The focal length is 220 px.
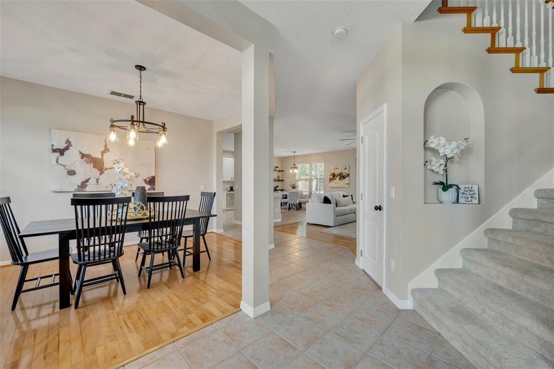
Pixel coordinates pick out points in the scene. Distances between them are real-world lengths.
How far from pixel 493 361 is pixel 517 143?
205 cm

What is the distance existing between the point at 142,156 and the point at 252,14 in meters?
3.70

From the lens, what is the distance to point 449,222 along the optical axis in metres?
2.21

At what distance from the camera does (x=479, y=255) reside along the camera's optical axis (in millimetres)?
2047

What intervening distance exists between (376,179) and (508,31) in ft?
6.54

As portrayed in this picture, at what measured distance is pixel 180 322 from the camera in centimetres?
199

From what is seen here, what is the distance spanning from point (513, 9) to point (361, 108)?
1793mm

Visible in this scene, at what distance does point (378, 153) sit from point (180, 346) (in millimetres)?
2702

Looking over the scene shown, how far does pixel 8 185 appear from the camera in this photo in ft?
11.0

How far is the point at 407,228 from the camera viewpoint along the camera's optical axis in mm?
2170

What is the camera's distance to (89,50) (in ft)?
8.70

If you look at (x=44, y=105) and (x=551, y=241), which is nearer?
(x=551, y=241)

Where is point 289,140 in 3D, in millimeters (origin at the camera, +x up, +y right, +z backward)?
(1656, 457, -8383)

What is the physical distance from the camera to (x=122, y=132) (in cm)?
438

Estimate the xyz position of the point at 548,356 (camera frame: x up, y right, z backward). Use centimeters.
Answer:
(-99, 157, -129)

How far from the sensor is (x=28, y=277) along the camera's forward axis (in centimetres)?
295

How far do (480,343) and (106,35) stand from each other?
425 cm

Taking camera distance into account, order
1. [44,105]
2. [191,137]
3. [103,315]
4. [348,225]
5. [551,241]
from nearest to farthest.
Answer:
1. [551,241]
2. [103,315]
3. [44,105]
4. [191,137]
5. [348,225]

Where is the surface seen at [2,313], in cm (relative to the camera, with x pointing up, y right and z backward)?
(-121, -257, -209)

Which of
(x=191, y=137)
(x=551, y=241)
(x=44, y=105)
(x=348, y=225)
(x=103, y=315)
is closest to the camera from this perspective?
(x=551, y=241)

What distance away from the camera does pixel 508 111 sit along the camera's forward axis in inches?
88.4

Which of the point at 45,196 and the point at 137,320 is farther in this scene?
the point at 45,196

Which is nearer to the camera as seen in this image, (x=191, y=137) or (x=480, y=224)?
(x=480, y=224)
